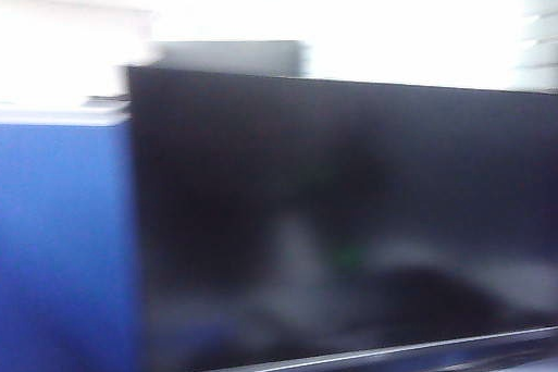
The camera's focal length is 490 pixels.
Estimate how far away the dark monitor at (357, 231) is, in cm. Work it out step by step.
Physical size ≈ 33.3 cm
Edge pixels: (350, 82), (364, 349)
Apparent size = √((364 - 350)² + (349 - 82)²) = 267 px
Distance = focal length × physical size / apparent size = 490 × 33.3 / 267 = 61.1 cm
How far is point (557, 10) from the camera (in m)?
0.933
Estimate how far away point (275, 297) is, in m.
0.591
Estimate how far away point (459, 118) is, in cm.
62.1
